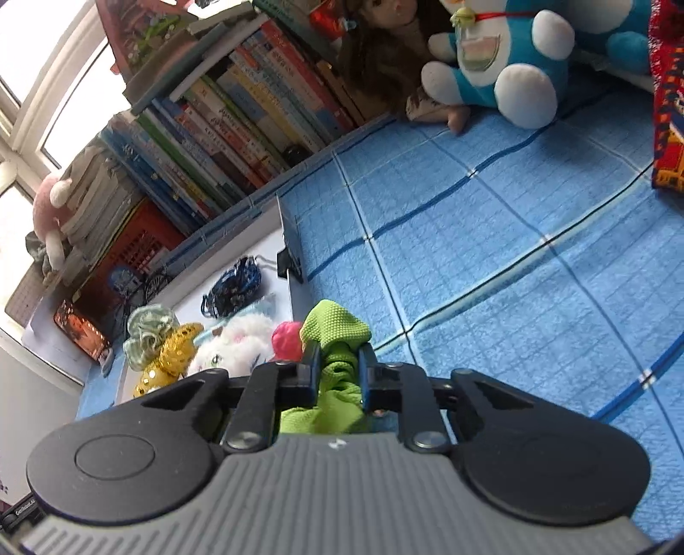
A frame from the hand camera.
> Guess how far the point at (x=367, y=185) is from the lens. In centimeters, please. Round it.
33 centimeters
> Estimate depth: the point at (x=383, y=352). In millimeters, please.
197 millimeters
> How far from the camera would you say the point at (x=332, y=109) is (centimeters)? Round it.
46 centimeters
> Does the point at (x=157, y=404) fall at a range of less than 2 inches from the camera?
Nope
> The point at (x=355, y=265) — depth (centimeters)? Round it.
26 centimeters
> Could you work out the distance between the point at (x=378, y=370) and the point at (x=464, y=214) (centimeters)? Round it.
17 centimeters
